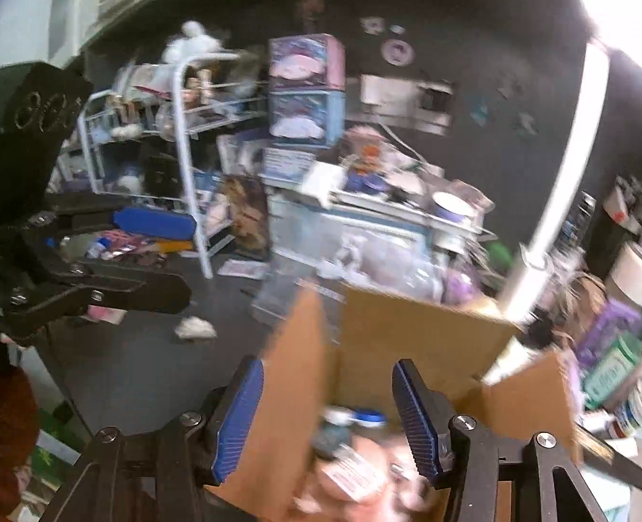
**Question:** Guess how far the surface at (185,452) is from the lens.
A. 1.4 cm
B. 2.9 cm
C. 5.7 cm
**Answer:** C. 5.7 cm

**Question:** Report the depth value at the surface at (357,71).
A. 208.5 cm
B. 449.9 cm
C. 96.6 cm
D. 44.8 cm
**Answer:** D. 44.8 cm

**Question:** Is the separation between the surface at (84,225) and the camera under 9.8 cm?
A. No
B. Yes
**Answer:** A. No

